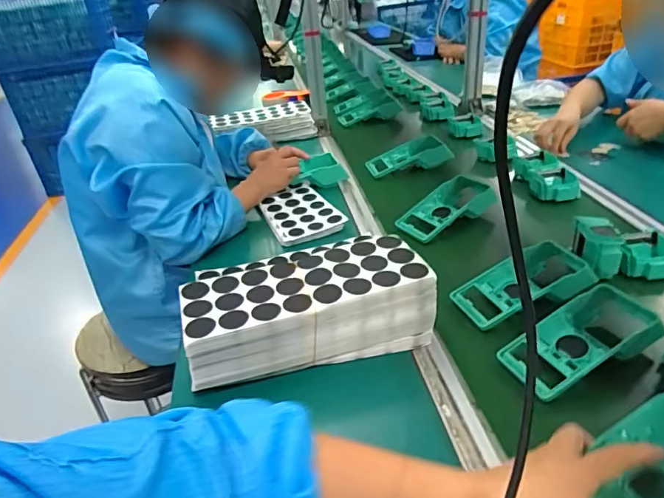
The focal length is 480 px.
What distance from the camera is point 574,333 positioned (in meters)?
0.602

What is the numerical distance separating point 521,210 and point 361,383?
0.520 meters

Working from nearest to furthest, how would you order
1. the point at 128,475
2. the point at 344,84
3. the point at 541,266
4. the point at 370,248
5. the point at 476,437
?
the point at 128,475 → the point at 476,437 → the point at 370,248 → the point at 541,266 → the point at 344,84

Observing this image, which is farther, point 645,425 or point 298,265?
point 298,265

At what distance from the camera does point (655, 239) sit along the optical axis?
2.427 ft

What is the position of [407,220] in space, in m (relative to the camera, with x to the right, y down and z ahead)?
(0.139, -0.052, 0.891)

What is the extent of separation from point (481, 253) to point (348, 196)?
0.321 metres

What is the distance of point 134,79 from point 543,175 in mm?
785

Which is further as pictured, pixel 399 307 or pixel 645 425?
pixel 399 307

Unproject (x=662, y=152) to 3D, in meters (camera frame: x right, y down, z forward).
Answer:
(0.733, -0.214, 1.084)

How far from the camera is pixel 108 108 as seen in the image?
746mm

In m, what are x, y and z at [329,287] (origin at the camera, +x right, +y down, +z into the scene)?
(-0.004, 0.046, 0.579)

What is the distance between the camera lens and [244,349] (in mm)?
547

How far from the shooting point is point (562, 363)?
552 mm

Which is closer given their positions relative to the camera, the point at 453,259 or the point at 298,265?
the point at 298,265

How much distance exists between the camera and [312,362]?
1.923ft

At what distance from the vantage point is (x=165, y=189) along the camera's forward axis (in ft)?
2.564

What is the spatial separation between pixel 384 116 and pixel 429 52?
3.187 ft

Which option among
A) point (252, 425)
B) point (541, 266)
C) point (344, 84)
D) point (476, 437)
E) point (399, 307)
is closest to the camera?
point (252, 425)

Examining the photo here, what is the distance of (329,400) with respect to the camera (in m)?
0.564

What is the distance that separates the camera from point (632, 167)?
1046 mm

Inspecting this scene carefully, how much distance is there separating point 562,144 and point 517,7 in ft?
3.173

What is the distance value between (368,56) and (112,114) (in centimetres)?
222.6
